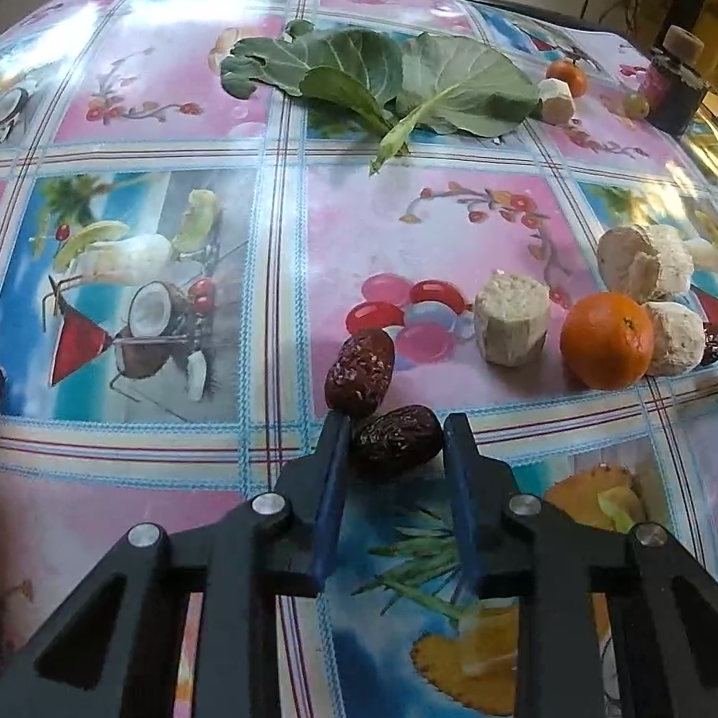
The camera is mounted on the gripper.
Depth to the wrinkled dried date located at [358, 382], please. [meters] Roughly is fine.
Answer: 0.12 meters
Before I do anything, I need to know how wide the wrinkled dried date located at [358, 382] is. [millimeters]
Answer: 17 millimeters
